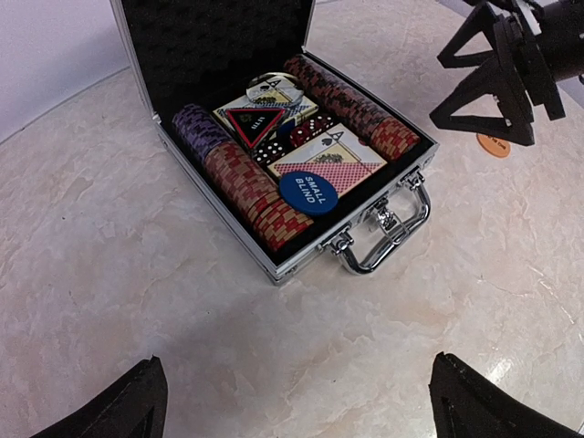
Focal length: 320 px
### Is the separation between the handle seen at column 398, row 230 and the tool tip below 40 centimetres? Answer yes or no.
yes

### Straight-line distance, gripper fingertips to the case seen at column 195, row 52?
I'd put it at 29.2 centimetres.

